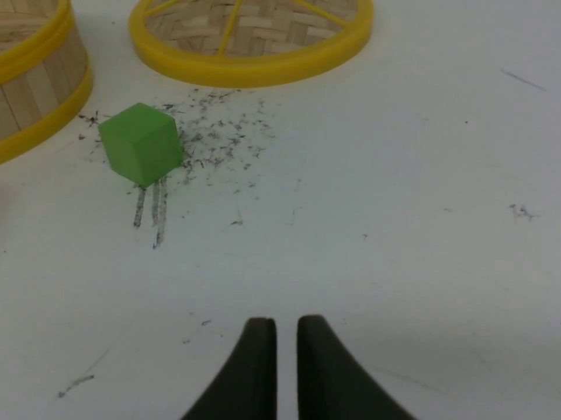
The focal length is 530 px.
Operator: the camera and the surface at (x=429, y=237) more than 10 centimetres apart? Answer yes or no.
Robot: Yes
Operator: Is the distance from the camera to the surface at (x=279, y=360) smaller than the distance from the camera to the surface at (x=367, y=401)? Answer yes or no.
Robot: No
Operator: Which has the larger depth value, the surface at (x=482, y=284) or the surface at (x=294, y=203)?
Robot: The surface at (x=294, y=203)
Operator: How much distance separates the camera from the surface at (x=104, y=335)? (Unit: centimetres)
Robot: Approximately 25.3 centimetres
Operator: I'm wondering how far the surface at (x=482, y=284) is from the surface at (x=367, y=401). (Unit: centimetres)
Robot: Approximately 21.0 centimetres
